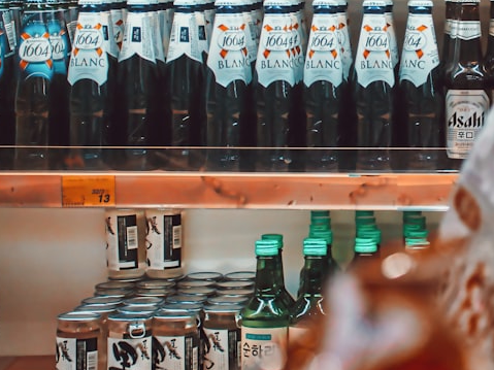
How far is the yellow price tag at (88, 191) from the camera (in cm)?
174.9
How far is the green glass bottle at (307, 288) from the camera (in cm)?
199.5
